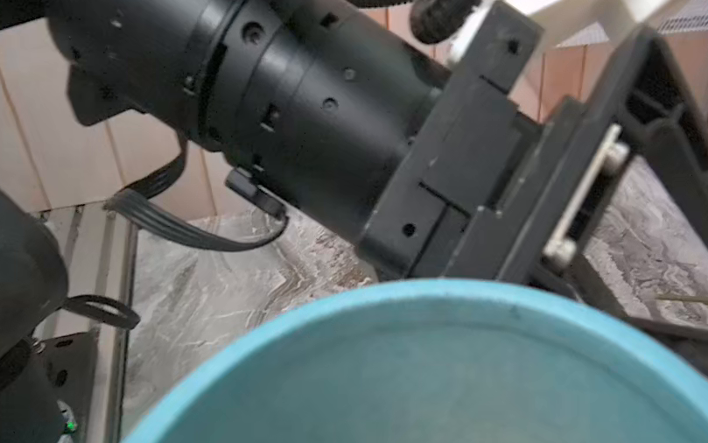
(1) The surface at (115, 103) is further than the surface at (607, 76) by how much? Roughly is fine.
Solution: 0.08 m.
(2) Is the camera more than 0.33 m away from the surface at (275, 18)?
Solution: No.
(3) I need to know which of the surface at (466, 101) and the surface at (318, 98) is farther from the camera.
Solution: The surface at (318, 98).
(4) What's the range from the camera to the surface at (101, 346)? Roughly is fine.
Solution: 0.42 m.
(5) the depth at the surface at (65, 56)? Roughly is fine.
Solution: 0.18 m.
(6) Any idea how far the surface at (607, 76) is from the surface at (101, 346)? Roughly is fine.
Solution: 0.40 m.
